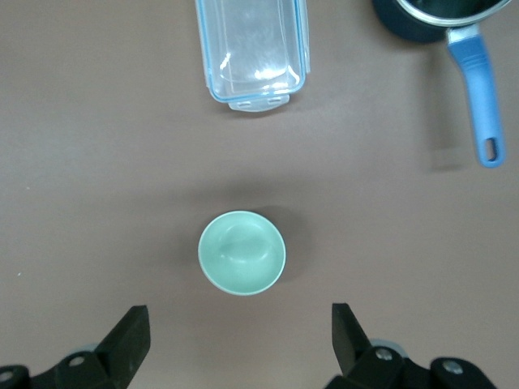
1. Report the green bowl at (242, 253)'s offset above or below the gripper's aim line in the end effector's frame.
3.1 inches down
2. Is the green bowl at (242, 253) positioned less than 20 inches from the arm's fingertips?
yes
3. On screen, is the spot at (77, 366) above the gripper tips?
no
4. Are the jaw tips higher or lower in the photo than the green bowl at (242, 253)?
lower
